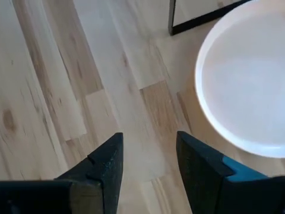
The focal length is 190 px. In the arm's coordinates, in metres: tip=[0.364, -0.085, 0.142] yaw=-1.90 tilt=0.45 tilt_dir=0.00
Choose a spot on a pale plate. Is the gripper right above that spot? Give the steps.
Pale plate: pixel (262, 80)
Where the gripper would land: (157, 128)
Offset right in the picture ≈ 0.132 m
Offset up in the picture ≈ 0.060 m
Picture right, in the arm's axes = (cos(yaw), sin(yaw)) = (cos(-1.90), sin(-1.90)) = (-0.323, -0.946)
Picture up, in the arm's axes = (-sin(yaw), cos(yaw)) = (0.946, -0.323)
Move = offset right × picture right + offset up × picture up = 0.132 × (-0.323, -0.946) + 0.060 × (0.946, -0.323) = (0.014, -0.144) m
New position = tip + move = (0.364, -0.085) + (0.014, -0.144) = (0.378, -0.229) m
Distance to move = √(0.014² + (-0.144)²) = 0.145 m
Lined up (within 0.02 m)? 0.145 ≥ 0.02, so no
